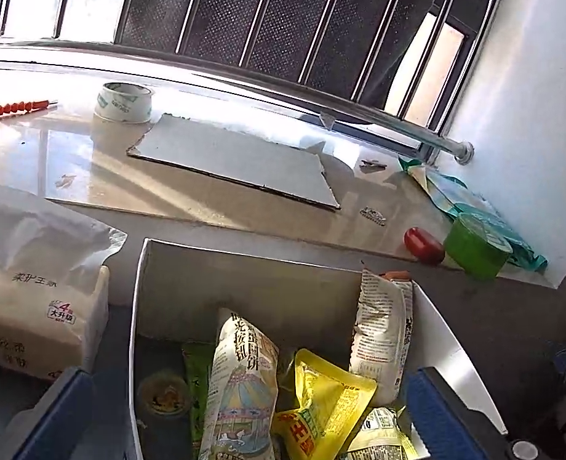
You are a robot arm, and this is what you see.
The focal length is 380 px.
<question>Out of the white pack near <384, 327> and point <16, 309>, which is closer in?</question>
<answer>point <16, 309></answer>
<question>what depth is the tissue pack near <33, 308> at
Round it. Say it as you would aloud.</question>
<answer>ten inches</answer>
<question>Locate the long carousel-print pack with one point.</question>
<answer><239, 401></answer>
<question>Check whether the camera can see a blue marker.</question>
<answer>no</answer>
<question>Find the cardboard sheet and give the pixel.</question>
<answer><236, 157></answer>
